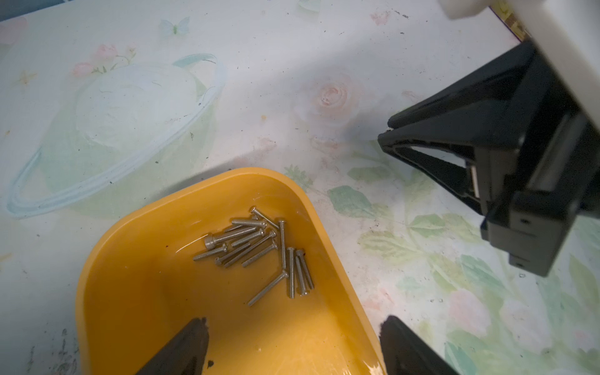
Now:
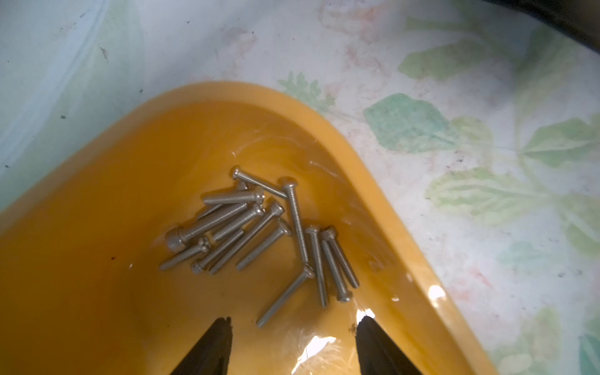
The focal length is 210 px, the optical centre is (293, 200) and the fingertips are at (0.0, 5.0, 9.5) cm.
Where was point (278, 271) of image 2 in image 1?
[266, 272]
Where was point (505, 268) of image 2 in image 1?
[401, 291]
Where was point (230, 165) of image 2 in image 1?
[250, 205]
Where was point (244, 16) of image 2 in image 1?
[272, 133]
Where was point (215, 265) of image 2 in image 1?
[229, 261]
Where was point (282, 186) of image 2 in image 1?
[277, 222]
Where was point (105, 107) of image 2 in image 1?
[183, 161]
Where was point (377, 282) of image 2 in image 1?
[324, 287]
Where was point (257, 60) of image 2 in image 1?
[275, 155]
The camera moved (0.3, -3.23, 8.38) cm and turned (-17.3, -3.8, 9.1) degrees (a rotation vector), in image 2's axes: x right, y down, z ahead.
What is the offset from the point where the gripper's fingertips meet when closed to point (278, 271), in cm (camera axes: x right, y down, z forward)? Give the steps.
In image 1: (266, 272)
Lens distortion: small
Without the rotation = (266, 272) rotated by (17.3, 3.8, -9.1) degrees = (287, 208)
Parallax in y = 208 - 271 = -63 px
Pixels from centre = 208 - 200 = 8 px
Depth = (focal length · move down - pixels from centre · move ahead) / parallax = (210 · (-3.23) - 8 · 8.38) / (-63) = (-678.3 - 67.04) / (-63) = -745.34 / (-63) = 11.8 cm
Right of the camera ≈ -0.9 cm
Down from the camera ≈ 3.7 cm
From the fingertips = (right, down, depth) - fingertips = (-0.9, 3.7, 11.8) - (0.0, 5.0, 9.5) = (-0.9, -1.3, 2.3) cm
Between the fingers? no
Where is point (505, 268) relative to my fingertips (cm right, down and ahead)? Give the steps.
In image 1: (401, 291)
Lens distortion: small
Without the rotation = (401, 291) rotated by (17.3, 3.8, -9.1) degrees = (419, 207)
Parallax in x = 419 - 505 = -86 px
Pixels from centre = 419 - 293 = 126 px
Depth = (focal length · move right - pixels from centre · move ahead) / parallax = (210 · 0.3 - 126 · 8.38) / (-86) = (63 - 1055.88) / (-86) = -992.88 / (-86) = 11.5 cm
Right of the camera ≈ 11.7 cm
Down from the camera ≈ 3.5 cm
From the fingertips = (right, down, depth) - fingertips = (11.7, 3.5, 11.5) - (0.0, 5.0, 9.5) = (11.7, -1.5, 2.0) cm
Between the fingers? no
